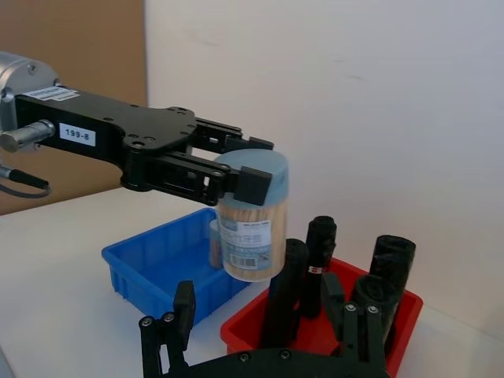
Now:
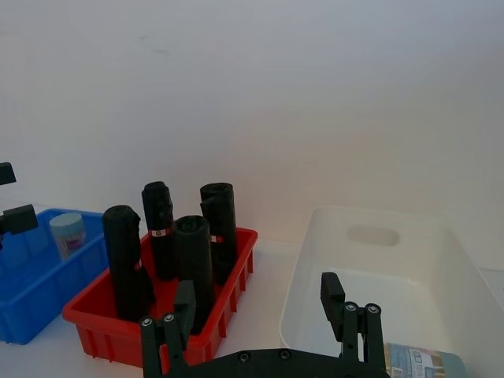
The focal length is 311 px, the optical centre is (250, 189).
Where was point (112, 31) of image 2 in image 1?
[306, 50]
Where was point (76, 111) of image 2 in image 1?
[249, 121]
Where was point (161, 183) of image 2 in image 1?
[331, 219]
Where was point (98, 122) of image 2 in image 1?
[267, 135]
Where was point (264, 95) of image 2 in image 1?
[471, 143]
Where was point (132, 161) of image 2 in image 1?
[289, 179]
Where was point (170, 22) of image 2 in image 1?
[373, 47]
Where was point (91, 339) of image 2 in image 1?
hidden
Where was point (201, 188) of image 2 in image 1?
[379, 238]
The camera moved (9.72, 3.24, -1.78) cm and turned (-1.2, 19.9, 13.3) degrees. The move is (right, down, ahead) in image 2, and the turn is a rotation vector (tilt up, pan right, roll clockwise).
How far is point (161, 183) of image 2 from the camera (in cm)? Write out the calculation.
Match in image 1: (331, 219)
Lens distortion: small
Without the rotation = (331, 219) rotated by (1.2, -19.9, -13.3) degrees = (226, 205)
Disparity in x = 226 - 161 = 65 px
Pixels from centre = 226 - 250 = -24 px
Depth = (focal length · move right - pixels from centre · move ahead) / disparity = (311 · 9.72 - (-24) · (-1.78)) / 65 = (3022.92 - 42.72) / 65 = 2980.2 / 65 = 45.8 cm
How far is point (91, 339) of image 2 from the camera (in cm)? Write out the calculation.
Match in image 1: hidden, so can't triangulate
Depth ≈ 35.3 cm
